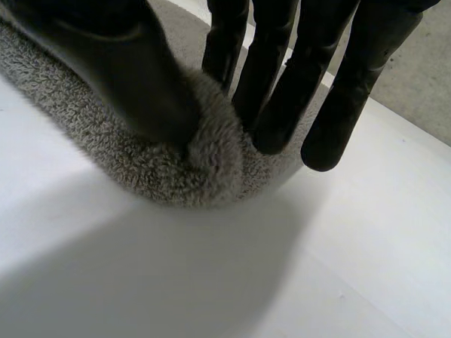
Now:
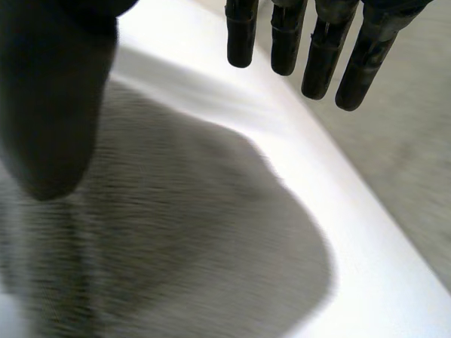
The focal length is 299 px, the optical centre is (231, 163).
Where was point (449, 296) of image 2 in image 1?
[400, 117]
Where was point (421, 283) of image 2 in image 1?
[371, 109]
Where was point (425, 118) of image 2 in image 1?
out of view
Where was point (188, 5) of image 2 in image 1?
out of view
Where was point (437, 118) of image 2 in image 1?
out of view
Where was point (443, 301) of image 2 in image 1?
[395, 119]
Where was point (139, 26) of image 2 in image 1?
out of view
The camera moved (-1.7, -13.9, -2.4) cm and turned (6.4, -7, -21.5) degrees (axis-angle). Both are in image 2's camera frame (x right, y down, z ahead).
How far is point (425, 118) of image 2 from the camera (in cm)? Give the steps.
Same point in image 1: out of view, so can't triangulate
Estimated depth ≈ 59.8 cm
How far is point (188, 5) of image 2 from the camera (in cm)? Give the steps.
Same point in image 1: out of view, so can't triangulate
Estimated depth ≈ 72.5 cm
